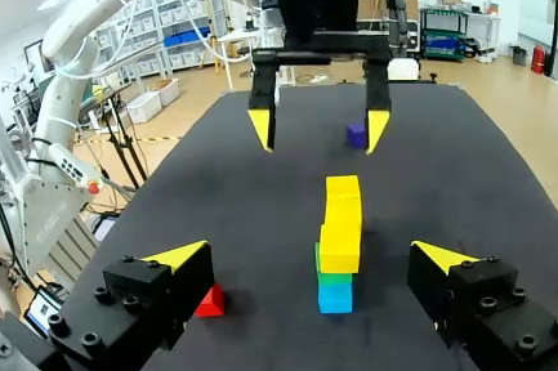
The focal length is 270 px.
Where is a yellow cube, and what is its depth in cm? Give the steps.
Pixel: (339, 237)
Edges: (320, 248), (360, 248)
Span in the image = 360 - 320 = 40 px
Actual span ≈ 3.0 cm
Depth = focal length × actual span / span in the image = 270 × 3.0 / 40 = 20.2 cm
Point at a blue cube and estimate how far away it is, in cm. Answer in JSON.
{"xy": [333, 295], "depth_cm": 22.0}
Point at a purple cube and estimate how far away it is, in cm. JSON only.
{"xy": [356, 133], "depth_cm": 45.2}
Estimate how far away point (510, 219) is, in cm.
28.9
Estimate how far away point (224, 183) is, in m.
0.408
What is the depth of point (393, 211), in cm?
33.3
